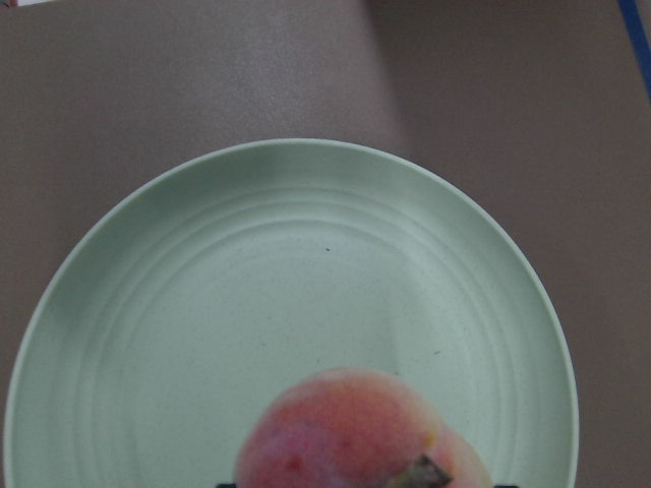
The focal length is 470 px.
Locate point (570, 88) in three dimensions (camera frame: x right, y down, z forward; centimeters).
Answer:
(13.6, -8.5, 26.0)

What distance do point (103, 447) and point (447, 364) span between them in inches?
6.09

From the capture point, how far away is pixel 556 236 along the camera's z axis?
0.797ft

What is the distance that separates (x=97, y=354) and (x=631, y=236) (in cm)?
26.8

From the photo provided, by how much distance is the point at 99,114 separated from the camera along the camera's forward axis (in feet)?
0.781

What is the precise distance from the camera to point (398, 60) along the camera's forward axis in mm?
256

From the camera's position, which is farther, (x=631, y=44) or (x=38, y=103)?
(x=631, y=44)

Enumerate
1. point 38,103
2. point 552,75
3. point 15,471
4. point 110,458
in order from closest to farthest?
point 15,471, point 110,458, point 38,103, point 552,75

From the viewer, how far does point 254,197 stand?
22.0cm

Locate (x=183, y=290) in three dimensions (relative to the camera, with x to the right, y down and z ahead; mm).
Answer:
(-65, 22, 215)

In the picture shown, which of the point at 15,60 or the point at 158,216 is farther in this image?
the point at 15,60

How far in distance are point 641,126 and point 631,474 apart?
181mm

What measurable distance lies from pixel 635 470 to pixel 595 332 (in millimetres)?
66

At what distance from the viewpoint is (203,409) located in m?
0.208

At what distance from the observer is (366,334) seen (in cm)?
21.9

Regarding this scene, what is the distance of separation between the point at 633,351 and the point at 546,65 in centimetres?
15.9

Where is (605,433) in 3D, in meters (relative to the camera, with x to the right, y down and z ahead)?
(0.135, 0.093, 0.226)

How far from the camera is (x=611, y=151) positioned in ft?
0.835

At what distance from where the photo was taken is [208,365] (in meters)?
0.212

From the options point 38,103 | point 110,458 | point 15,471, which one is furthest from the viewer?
point 38,103

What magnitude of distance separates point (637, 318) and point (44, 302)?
276mm

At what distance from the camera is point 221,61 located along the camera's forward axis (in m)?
0.248

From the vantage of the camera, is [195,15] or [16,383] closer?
[16,383]
